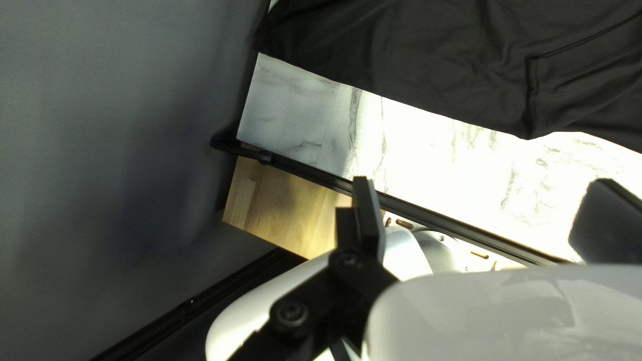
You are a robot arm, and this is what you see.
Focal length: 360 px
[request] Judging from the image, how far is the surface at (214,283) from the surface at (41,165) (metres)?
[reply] About 0.523m.
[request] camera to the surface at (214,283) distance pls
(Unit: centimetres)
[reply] Depth: 84.1cm.
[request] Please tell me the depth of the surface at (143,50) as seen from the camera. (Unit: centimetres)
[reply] Approximately 44.5cm.
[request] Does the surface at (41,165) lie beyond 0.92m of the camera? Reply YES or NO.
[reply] NO
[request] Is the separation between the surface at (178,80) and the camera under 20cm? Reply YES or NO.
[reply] NO
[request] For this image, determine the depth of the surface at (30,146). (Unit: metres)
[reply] Roughly 0.365m from the viewpoint.
